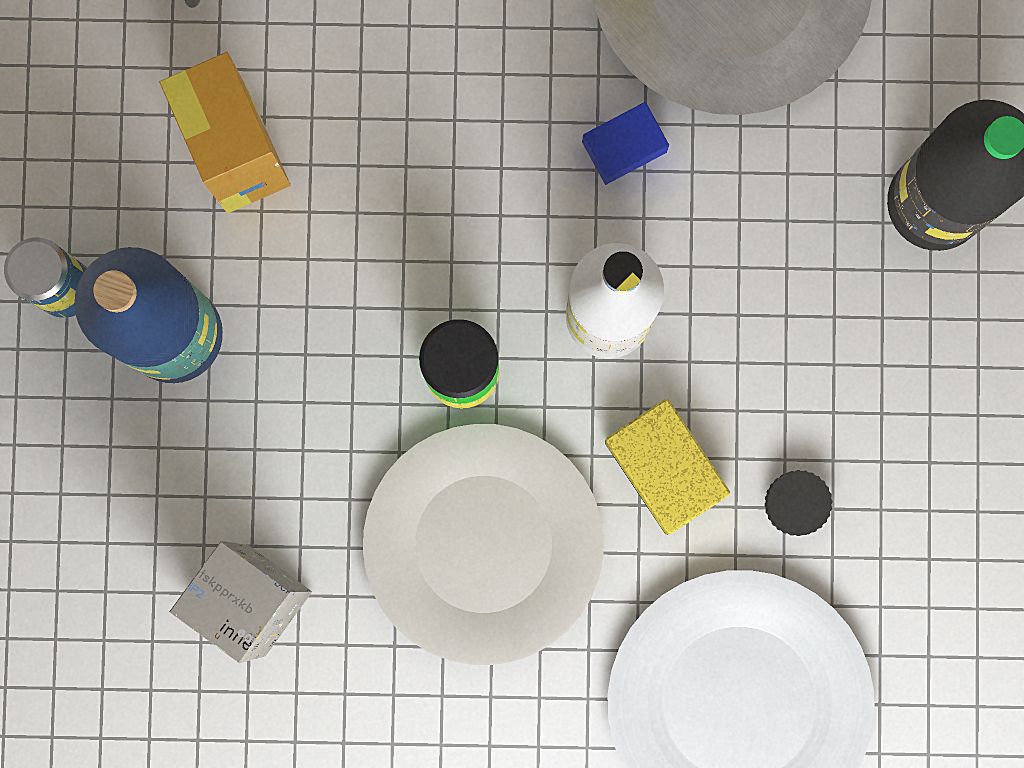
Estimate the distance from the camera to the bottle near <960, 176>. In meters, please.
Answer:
1.87 metres, roughly.
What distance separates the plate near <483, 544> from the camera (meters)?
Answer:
About 2.10 metres.
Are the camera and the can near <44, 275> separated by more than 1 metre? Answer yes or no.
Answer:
yes
